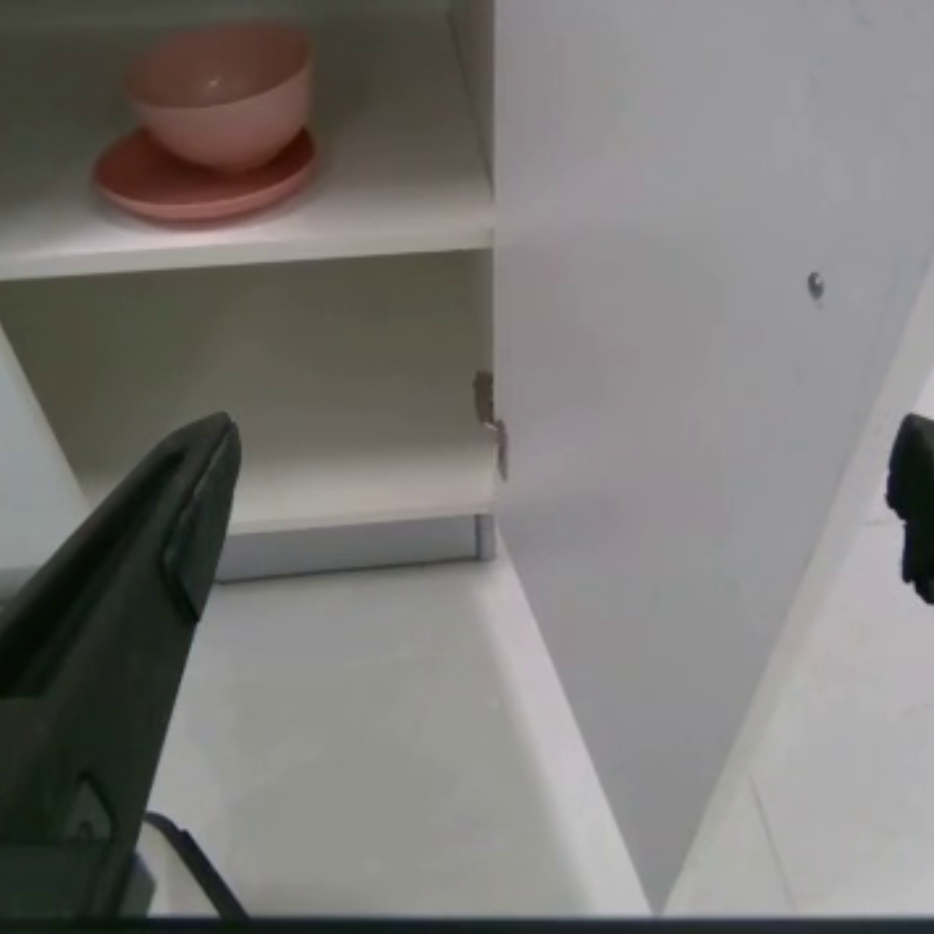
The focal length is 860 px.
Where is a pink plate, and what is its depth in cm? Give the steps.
Pixel: (150, 182)
Edge pixels: (95, 174), (308, 178)
Span in the image = √((308 - 95)² + (178 - 174)²) = 213 px
True span ≈ 16.6 cm
Distance from the camera = focal length × true span / span in the image = 860 × 16.6 / 213 = 67.0 cm
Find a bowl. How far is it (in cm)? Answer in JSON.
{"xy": [219, 82], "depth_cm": 70.4}
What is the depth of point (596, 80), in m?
0.399
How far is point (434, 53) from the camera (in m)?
0.905
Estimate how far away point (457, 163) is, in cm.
70.5
